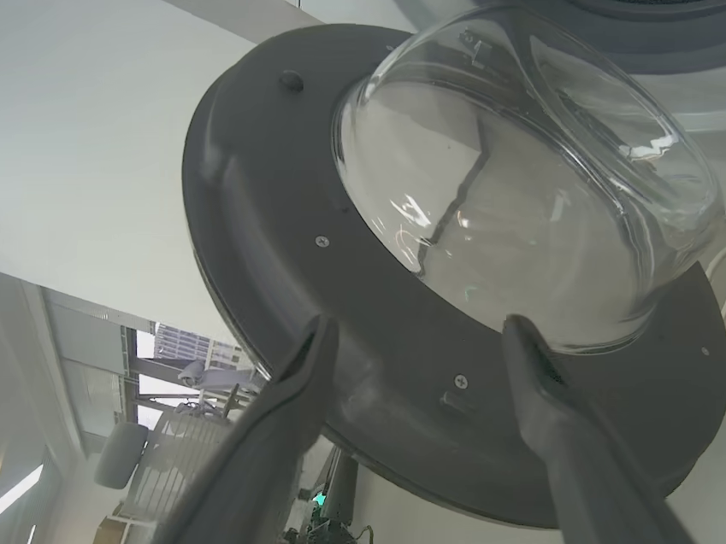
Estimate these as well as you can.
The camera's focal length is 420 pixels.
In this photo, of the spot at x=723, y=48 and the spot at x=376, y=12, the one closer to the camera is the spot at x=723, y=48.
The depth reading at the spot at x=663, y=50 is 14.2 inches.
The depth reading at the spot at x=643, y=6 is 14.2 inches.
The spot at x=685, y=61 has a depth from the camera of 13.7 inches.
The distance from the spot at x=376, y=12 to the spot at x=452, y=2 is 3.6 inches.
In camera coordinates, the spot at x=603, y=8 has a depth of 15.2 inches.
